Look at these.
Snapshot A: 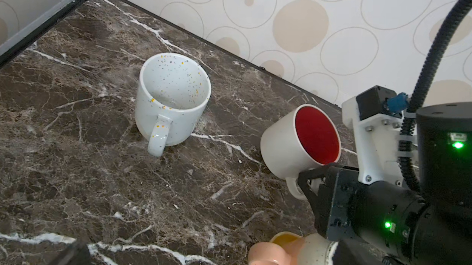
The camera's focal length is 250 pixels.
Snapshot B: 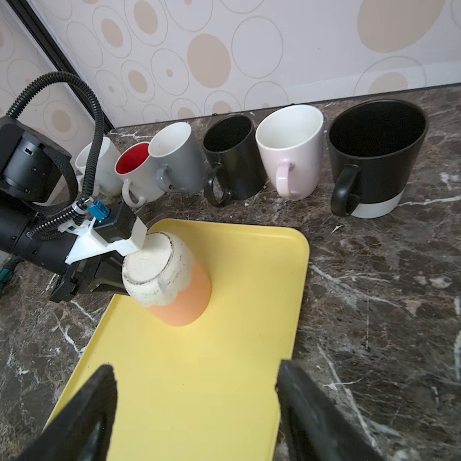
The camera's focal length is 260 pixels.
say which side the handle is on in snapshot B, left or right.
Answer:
Right.
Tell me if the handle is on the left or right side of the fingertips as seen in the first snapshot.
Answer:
Left.
